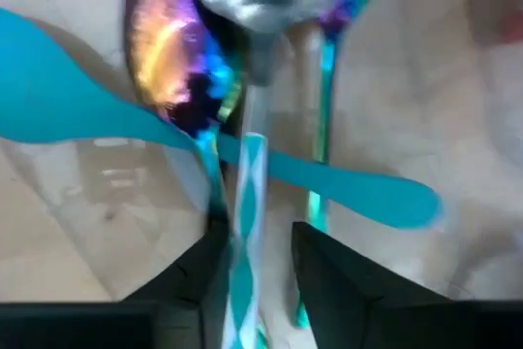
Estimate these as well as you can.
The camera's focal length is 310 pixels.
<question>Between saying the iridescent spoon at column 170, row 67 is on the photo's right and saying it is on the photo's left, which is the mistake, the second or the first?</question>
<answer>the first</answer>
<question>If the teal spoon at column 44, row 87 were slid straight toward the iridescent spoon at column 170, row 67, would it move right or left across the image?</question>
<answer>right</answer>
